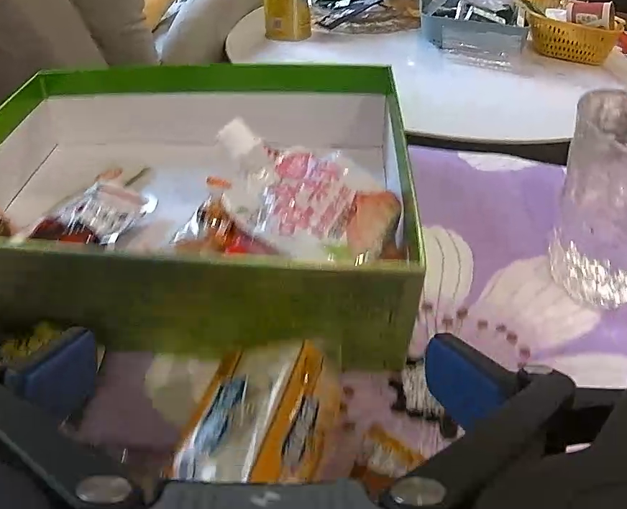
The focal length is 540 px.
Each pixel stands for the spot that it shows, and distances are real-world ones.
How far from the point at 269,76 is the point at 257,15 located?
0.711 meters

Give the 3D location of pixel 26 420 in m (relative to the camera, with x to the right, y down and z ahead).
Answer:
(-0.042, 0.026, 0.069)

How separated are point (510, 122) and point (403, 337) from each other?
499 mm

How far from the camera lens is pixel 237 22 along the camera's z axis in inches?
37.07

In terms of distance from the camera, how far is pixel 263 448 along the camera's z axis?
0.168 meters

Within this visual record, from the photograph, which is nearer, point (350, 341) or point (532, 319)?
point (350, 341)

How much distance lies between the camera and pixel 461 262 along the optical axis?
0.301 meters

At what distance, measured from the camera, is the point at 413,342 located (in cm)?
26.0

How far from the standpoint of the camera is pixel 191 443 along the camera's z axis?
0.182 metres

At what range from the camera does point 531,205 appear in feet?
1.120

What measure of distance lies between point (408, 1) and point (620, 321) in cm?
82.6

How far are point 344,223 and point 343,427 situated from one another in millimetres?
92

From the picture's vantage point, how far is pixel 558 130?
0.622m

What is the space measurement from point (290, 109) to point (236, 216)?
0.541 feet

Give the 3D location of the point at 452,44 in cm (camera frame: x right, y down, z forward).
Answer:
(22.4, -32.3, 77.4)

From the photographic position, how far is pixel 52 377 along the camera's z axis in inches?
4.16

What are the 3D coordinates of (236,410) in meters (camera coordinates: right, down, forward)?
(-0.027, 0.056, 0.186)

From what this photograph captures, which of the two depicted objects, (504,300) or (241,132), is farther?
(504,300)

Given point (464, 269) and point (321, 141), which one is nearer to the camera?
point (464, 269)

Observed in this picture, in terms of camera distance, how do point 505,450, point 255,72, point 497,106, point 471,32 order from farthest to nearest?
point 471,32, point 497,106, point 255,72, point 505,450

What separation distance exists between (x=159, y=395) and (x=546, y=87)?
71.5 centimetres

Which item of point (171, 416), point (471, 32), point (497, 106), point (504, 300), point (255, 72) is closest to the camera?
point (171, 416)

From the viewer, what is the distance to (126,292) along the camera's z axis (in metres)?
0.222
